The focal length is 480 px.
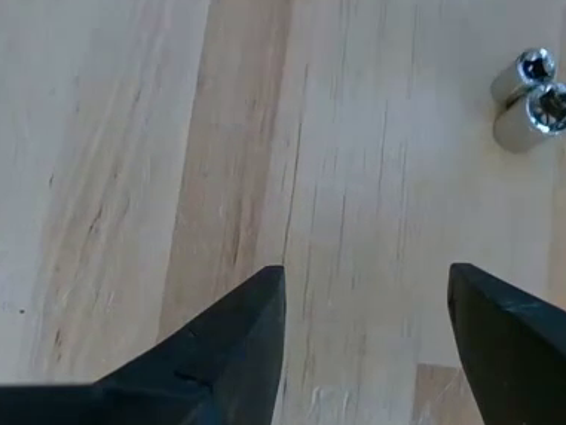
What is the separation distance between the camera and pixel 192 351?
6.9 cm

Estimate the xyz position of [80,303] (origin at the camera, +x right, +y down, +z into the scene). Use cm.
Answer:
(-6.6, 3.0, 16.5)

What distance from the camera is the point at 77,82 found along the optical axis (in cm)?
17.3

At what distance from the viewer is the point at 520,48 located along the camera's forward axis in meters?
0.171

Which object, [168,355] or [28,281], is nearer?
[168,355]

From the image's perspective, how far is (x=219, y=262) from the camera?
165mm

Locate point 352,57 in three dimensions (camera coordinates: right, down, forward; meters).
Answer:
(0.026, -0.056, 0.172)

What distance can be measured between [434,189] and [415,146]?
1.7 centimetres

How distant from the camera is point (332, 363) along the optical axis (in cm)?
16.1

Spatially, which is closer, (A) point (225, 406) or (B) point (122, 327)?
(A) point (225, 406)

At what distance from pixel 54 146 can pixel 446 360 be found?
6.01 inches

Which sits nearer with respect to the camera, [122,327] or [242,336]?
[242,336]

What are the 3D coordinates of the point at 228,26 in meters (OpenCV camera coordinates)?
(-0.019, -0.067, 0.174)

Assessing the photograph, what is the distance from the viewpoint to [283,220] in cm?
16.6

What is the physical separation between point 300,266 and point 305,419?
0.050 metres

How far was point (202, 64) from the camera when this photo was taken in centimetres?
17.3

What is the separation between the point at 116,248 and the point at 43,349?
0.039m

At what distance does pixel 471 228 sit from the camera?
0.164m

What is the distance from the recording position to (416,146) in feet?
0.551

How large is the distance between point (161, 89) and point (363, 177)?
77 mm

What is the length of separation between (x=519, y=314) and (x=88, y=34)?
6.57 inches
